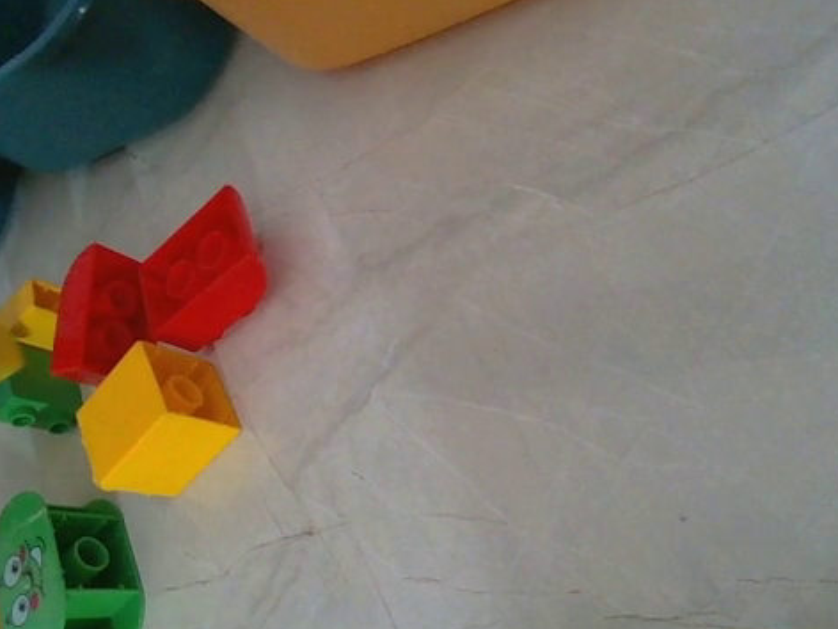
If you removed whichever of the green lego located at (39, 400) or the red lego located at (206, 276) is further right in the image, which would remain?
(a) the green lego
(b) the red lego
a
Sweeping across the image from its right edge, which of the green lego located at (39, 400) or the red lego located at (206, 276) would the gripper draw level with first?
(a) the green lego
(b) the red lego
b
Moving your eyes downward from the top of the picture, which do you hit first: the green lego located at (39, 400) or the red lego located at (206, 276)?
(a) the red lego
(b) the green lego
a
